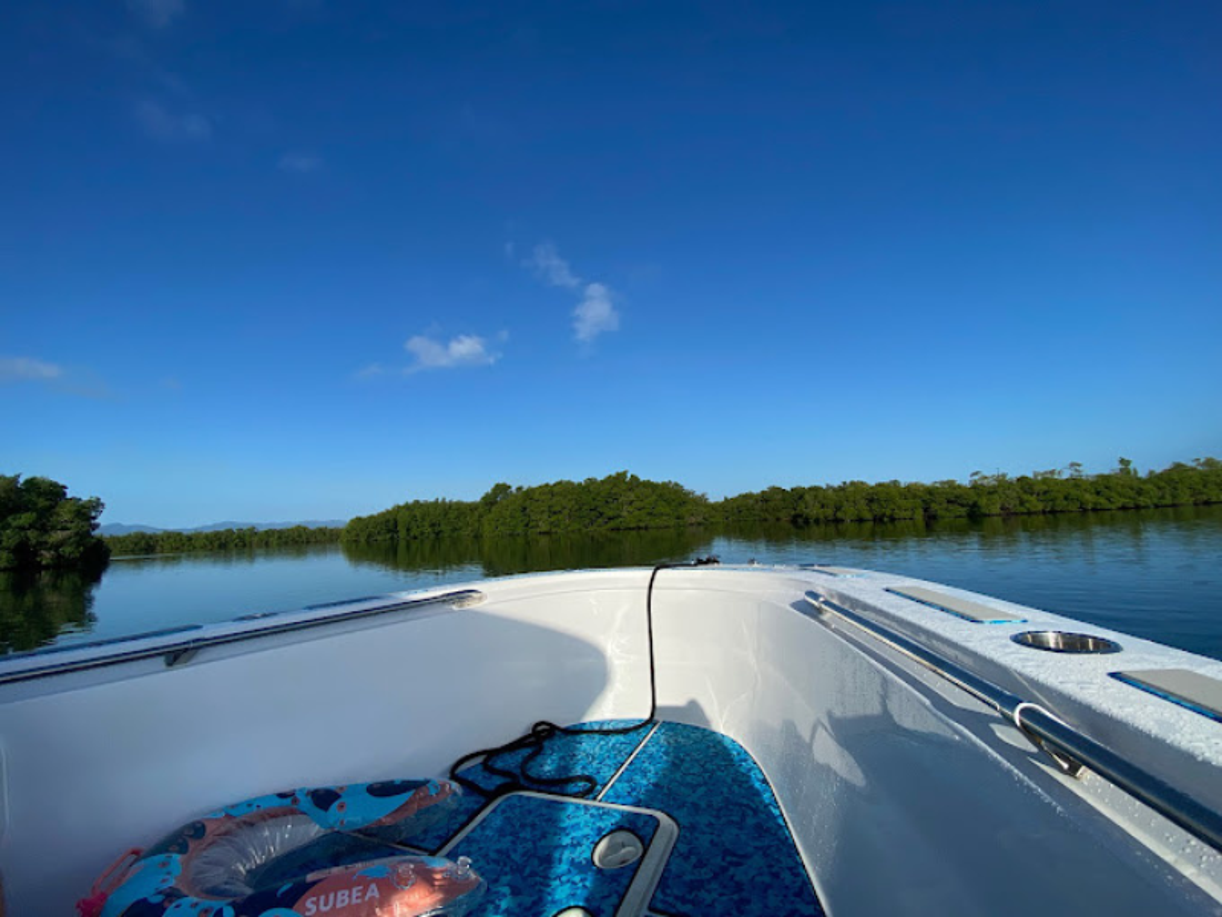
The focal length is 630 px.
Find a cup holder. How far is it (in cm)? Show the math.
Pixel: (1065, 642)
Edges: (1010, 638), (1118, 647)
Apparent size = √((1118 − 1010)² + (647 − 638)²) = 108 px
True size ≈ 9.5 cm
Distance from the camera = focal length × true size / apparent size = 630 × 9.5 / 108 = 55.4 cm
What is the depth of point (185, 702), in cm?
76.5
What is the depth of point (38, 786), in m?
0.65
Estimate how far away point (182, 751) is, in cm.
75.4
